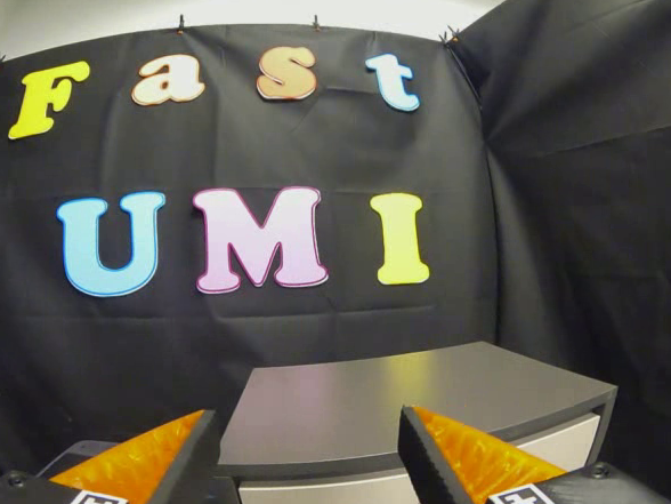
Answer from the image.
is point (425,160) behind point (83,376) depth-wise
Yes
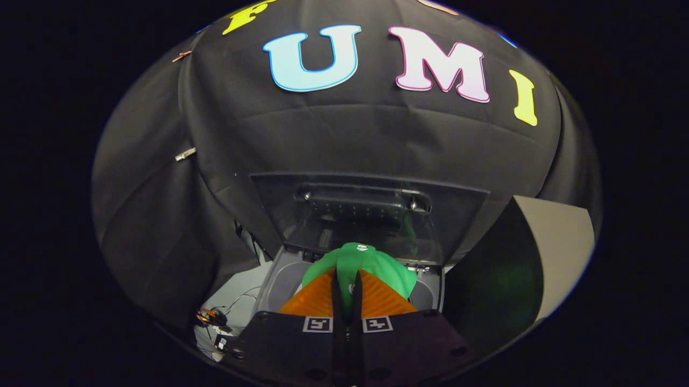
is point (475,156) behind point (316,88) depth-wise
Yes
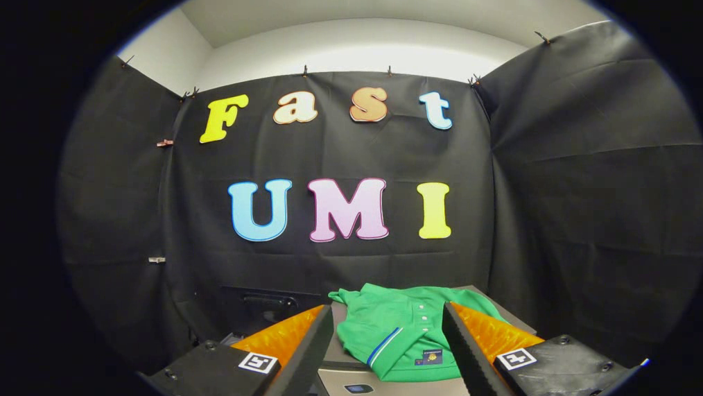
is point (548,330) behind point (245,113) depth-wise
No
